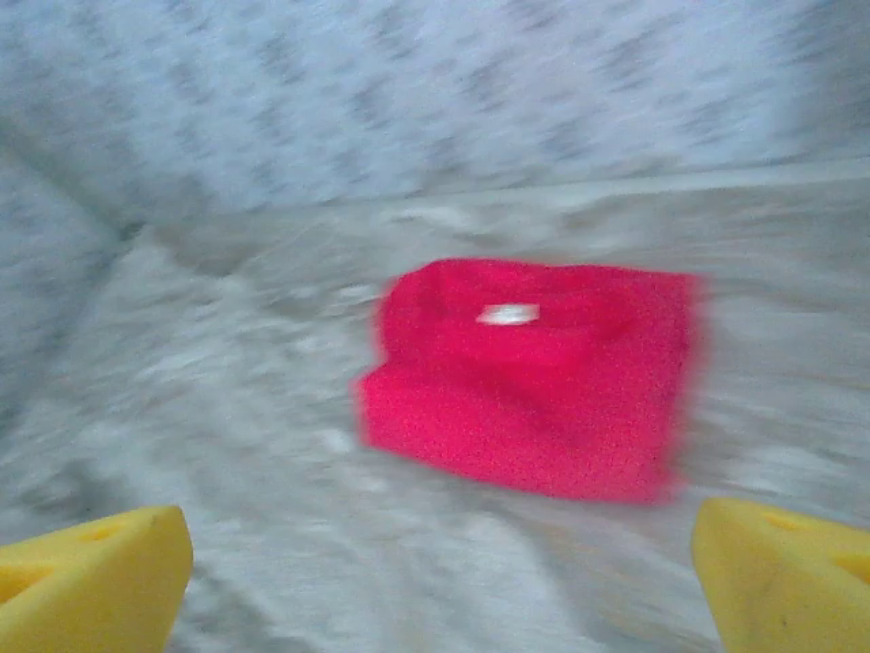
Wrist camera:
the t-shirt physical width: 218 mm
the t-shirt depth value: 368 mm
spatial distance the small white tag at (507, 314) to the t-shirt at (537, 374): 54 mm
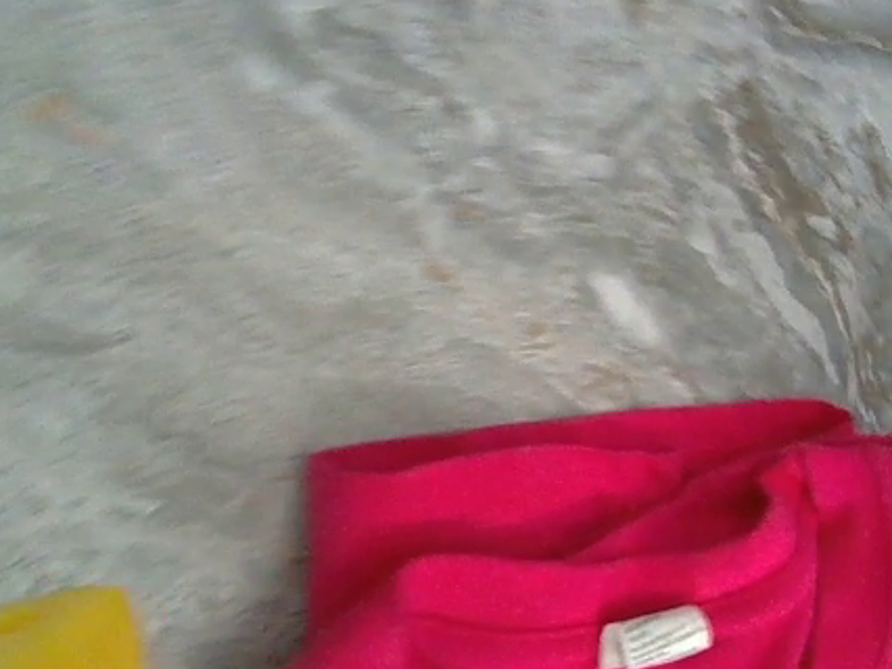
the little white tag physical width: 14 mm
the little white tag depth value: 215 mm
